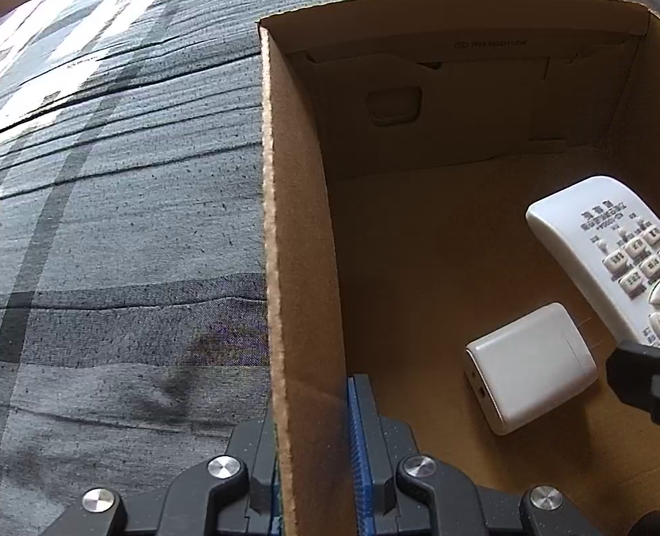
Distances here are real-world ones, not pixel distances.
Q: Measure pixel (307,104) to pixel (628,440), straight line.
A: approx. 219 mm
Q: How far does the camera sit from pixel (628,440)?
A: approx. 147 mm
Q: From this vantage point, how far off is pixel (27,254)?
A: approx. 256 mm
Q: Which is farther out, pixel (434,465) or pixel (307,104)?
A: pixel (307,104)
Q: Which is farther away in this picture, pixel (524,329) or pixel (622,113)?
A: pixel (622,113)
